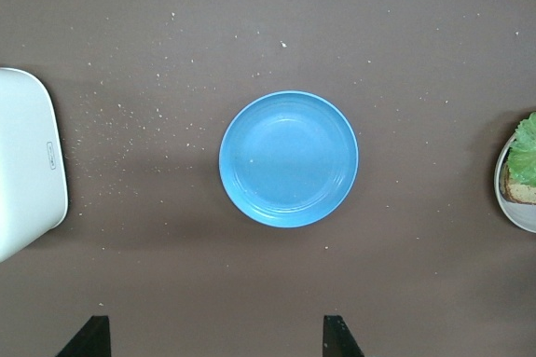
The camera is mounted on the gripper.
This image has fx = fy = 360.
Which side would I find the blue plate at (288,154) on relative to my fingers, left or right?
right
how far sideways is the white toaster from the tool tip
24.7 centimeters left
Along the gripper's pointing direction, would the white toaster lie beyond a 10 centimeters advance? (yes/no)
yes
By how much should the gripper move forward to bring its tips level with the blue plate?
~37.2 centimeters
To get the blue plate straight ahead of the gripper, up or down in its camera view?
up
